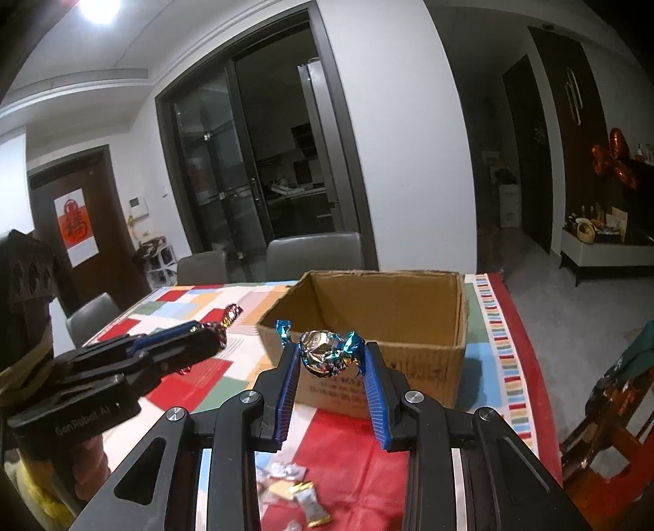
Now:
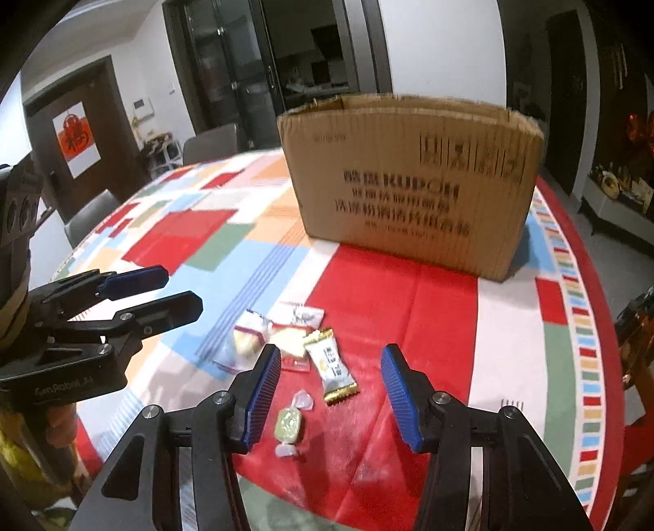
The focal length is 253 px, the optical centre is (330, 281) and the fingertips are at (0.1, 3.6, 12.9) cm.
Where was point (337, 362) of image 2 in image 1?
[316, 504]
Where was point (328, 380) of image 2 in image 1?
[311, 514]
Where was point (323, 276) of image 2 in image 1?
[305, 438]
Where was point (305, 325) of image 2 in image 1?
[293, 478]
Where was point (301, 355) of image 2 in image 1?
[291, 499]
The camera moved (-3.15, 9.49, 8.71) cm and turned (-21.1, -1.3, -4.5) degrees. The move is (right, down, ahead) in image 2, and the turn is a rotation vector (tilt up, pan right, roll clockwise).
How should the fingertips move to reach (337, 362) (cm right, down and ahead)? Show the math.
In image 1: (316, 504)
Lens distortion: too large to triangulate
Depth ~ 18.0 cm
Right of the camera ~ 0.5 cm
Down from the camera ~ 6.0 cm
From the fingertips = (right, down, depth) - fingertips = (0.5, 6.0, 18.0) - (0.1, 3.6, 12.9) = (0.4, 2.4, 5.1) cm
Would closing now pinch that exact spot? no
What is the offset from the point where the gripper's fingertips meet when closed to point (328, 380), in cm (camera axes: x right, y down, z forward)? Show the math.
In image 1: (311, 514)
Lens distortion: too large to triangulate
Depth ~ 17.2 cm
Right of the camera ~ -0.1 cm
Down from the camera ~ 7.2 cm
From the fingertips = (right, down, depth) - fingertips = (-0.1, 7.2, 17.2) - (0.1, 3.6, 12.9) = (-0.2, 3.6, 4.3) cm
Would closing now pinch that exact spot? no
